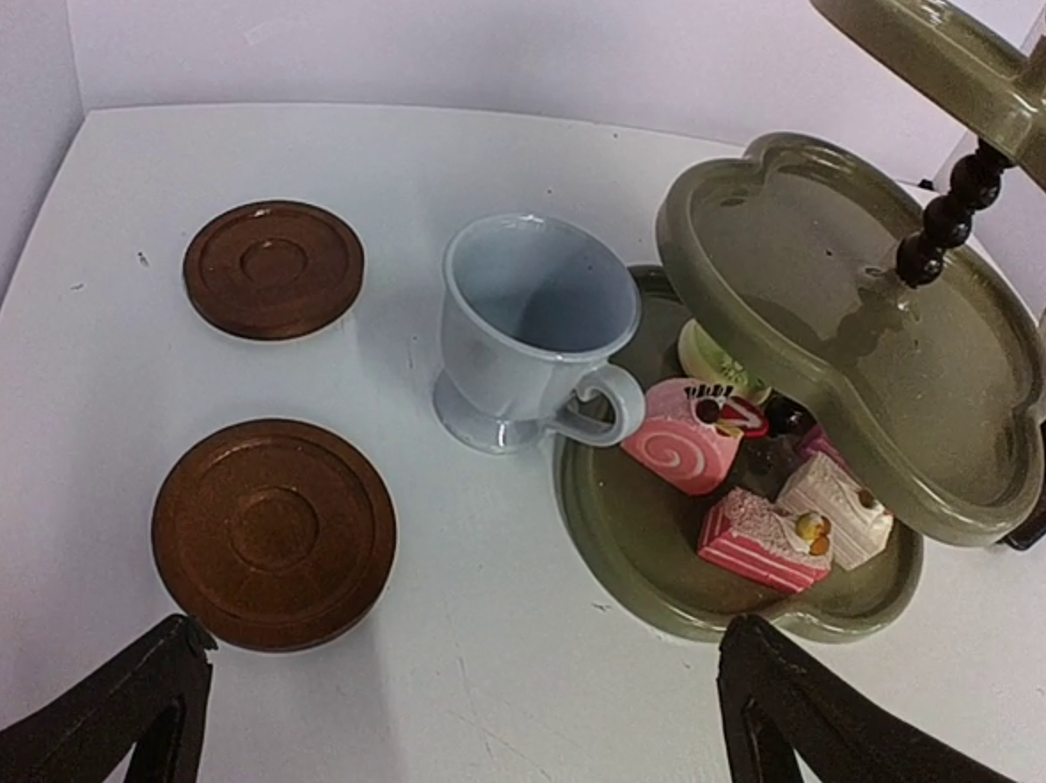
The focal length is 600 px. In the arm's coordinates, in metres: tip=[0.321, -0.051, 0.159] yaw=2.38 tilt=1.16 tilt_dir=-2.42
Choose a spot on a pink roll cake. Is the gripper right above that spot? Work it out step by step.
Pink roll cake: at (684, 450)
Where the gripper would land: (387, 724)
Error right in the picture: about 0.138 m
Error up in the picture: about 0.128 m
Picture right, in the arm's axes = (cos(yaw), sin(yaw)) = (cos(2.38), sin(2.38)) = (-0.724, 0.690)
Picture up, in the arm's axes = (-sin(yaw), cos(yaw)) = (-0.690, -0.724)
Move = error right * picture right + error up * picture up = 0.138 * (-0.724, 0.690) + 0.128 * (-0.690, -0.724) = (-0.188, 0.003) m
Goal = tip + move = (0.321, -0.051) + (-0.188, 0.003) = (0.133, -0.048) m
Distance to move = sqrt((-0.188)^2 + 0.003^2) = 0.188 m
Lined up (within 0.02 m)? 0.188 >= 0.02, so no
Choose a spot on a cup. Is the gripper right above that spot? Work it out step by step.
Cup: at (542, 302)
Where the gripper would land: (387, 724)
Error right in the picture: about 0.059 m
Error up in the picture: about 0.193 m
Picture right, in the arm's axes = (cos(yaw), sin(yaw)) = (cos(2.38), sin(2.38)) = (-0.724, 0.690)
Picture up, in the arm's axes = (-sin(yaw), cos(yaw)) = (-0.690, -0.724)
Move = error right * picture right + error up * picture up = 0.059 * (-0.724, 0.690) + 0.193 * (-0.690, -0.724) = (-0.176, -0.099) m
Goal = tip + move = (0.321, -0.051) + (-0.176, -0.099) = (0.145, -0.150) m
Distance to move = sqrt((-0.176)^2 + (-0.099)^2) = 0.202 m
Lined up (within 0.02 m)? 0.202 >= 0.02, so no
